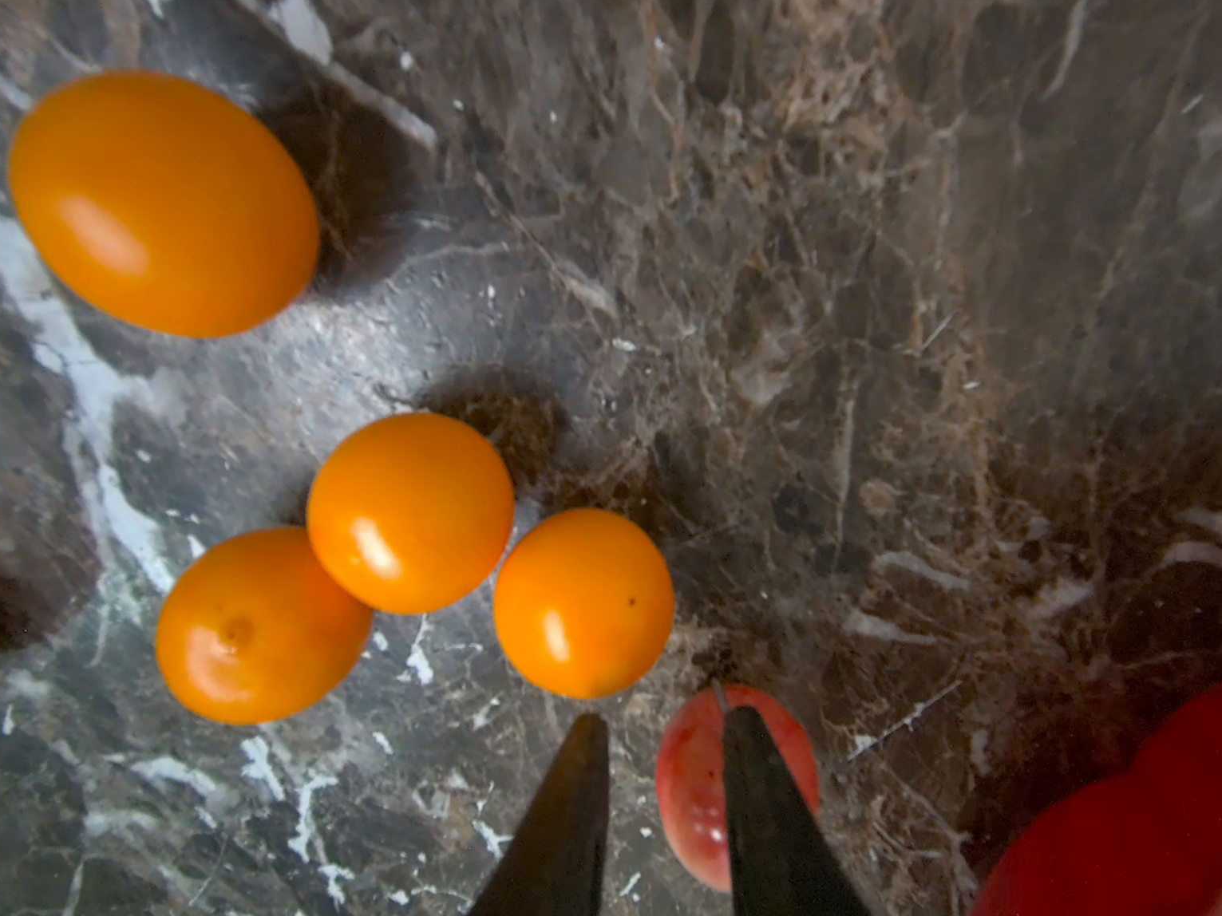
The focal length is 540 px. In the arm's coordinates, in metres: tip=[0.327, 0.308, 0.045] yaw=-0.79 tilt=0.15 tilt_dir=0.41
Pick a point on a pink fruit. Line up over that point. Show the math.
Pink fruit: pixel (685, 779)
Going straight down, the gripper lands at: (660, 621)
Gap right in the picture ≈ 0.004 m
Gap up in the picture ≈ -0.016 m
Picture right, in the arm's axes = (cos(yaw), sin(yaw)) = (cos(-0.79), sin(-0.79)) = (0.704, -0.710)
Picture up, in the arm's axes = (-sin(yaw), cos(yaw)) = (0.710, 0.704)
Move = gap right * picture right + gap up * picture up = 0.004 * (0.704, -0.710) + (-0.016) * (0.710, 0.704) = (-0.009, -0.014) m
New position = tip + move = (0.327, 0.308) + (-0.009, -0.014) = (0.318, 0.294) m
Length of the move = sqrt((-0.009)^2 + (-0.014)^2) = 0.017 m
Lined up before the move (within 0.02 m)? 0.017 < 0.02, so yes
